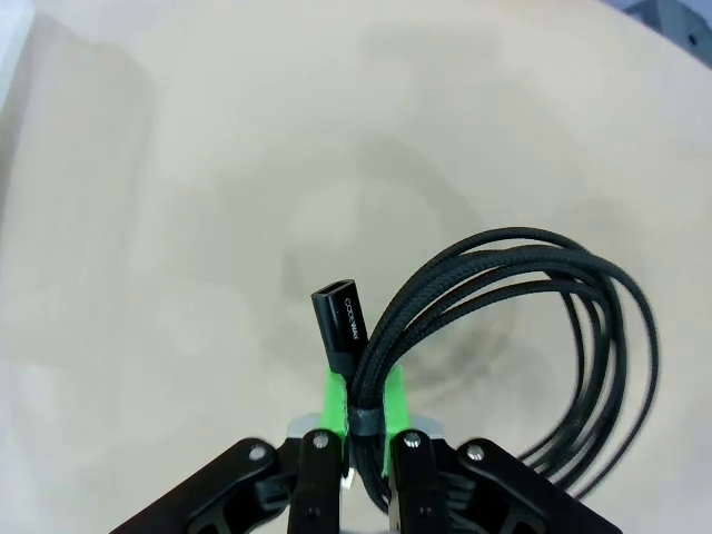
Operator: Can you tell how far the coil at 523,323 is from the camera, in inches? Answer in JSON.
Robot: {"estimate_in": 9}
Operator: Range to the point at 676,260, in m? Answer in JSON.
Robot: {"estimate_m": 0.22}
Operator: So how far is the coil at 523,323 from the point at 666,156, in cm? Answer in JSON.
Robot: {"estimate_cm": 16}
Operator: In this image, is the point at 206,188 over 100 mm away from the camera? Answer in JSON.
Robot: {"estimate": true}
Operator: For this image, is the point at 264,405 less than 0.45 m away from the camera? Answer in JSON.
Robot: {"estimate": true}
